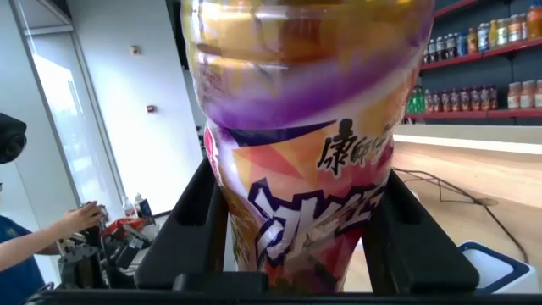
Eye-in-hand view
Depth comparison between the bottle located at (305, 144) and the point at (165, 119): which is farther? The point at (165, 119) is farther.
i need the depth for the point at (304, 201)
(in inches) 2.9 inches.
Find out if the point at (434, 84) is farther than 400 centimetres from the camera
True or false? False
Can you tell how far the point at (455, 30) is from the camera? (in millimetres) Maybe 2099 millimetres.
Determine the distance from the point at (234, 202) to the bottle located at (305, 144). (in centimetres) It's about 3.2 centimetres.
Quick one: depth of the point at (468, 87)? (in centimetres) Looks like 208.4 centimetres.
